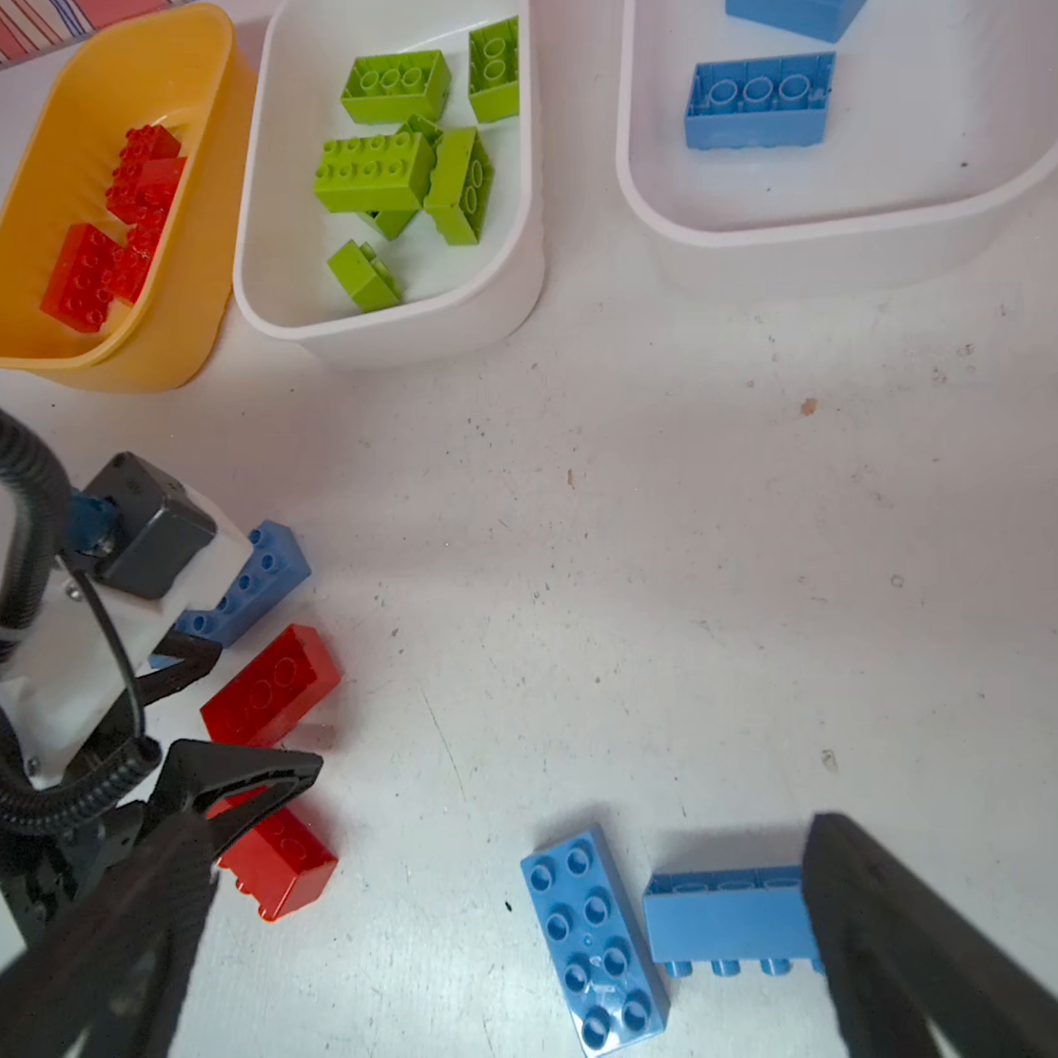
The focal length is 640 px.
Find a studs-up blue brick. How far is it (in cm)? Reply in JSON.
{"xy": [577, 893], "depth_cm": 24.4}
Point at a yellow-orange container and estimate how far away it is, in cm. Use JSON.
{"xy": [158, 68], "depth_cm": 46.6}
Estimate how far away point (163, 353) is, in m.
0.383
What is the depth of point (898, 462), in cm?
26.4
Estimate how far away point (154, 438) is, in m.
0.415
